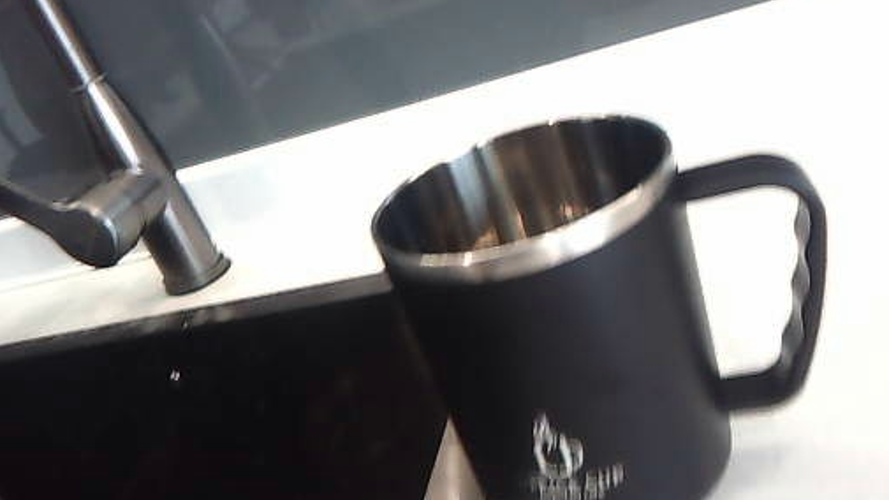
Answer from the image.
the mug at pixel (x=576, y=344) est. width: 0.110m.
